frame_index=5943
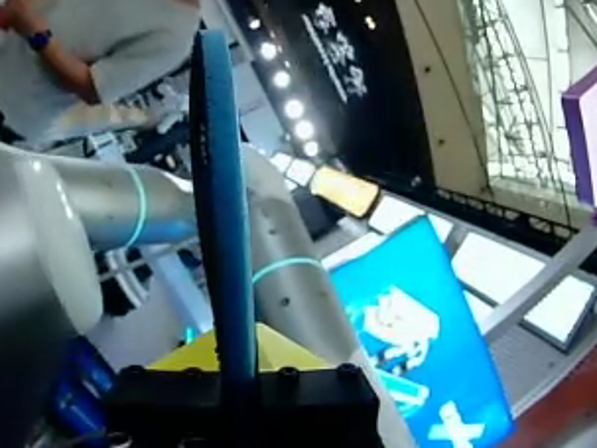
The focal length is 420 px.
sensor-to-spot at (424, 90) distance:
6.05 meters
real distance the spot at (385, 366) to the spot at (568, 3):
5.49 meters
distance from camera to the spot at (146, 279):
3.18 meters
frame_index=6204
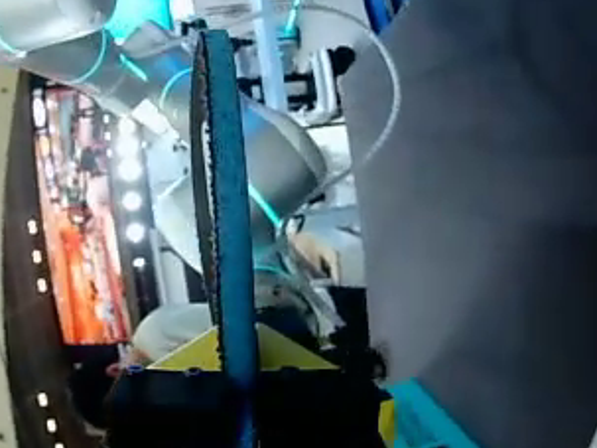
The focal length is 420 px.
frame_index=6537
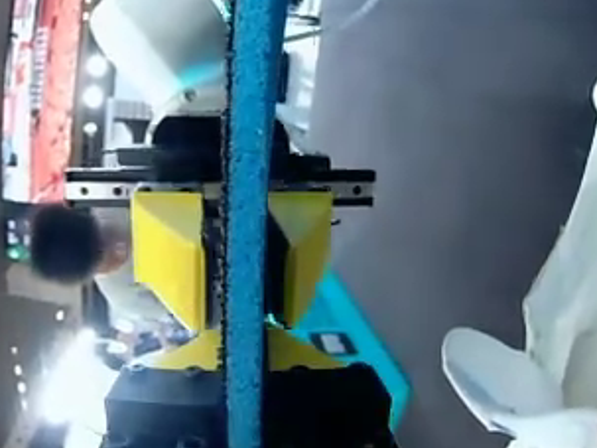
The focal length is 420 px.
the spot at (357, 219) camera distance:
0.67 meters
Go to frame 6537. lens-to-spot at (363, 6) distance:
0.66 meters
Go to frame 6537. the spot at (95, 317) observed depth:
6.47 meters
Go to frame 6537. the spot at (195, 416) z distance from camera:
0.07 meters
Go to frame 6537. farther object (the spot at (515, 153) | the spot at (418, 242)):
the spot at (418, 242)
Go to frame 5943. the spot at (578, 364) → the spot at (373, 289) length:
1.81 meters
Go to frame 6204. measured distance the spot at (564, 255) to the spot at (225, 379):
0.36 meters
